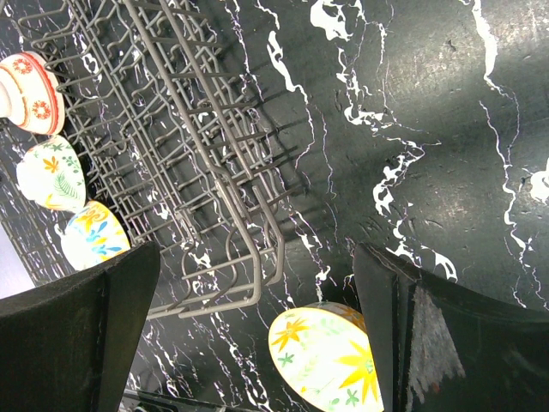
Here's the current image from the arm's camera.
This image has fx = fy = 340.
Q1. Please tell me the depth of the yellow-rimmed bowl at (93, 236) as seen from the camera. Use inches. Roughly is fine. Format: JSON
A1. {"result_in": 18}

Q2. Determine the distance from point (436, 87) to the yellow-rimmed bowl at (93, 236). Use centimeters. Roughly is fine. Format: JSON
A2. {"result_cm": 44}

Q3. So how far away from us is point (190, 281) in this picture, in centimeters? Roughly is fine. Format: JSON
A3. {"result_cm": 46}

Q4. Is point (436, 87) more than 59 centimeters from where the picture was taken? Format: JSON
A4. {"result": false}

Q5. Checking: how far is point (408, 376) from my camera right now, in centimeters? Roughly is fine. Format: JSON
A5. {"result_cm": 10}

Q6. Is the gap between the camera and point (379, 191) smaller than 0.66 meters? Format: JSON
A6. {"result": true}

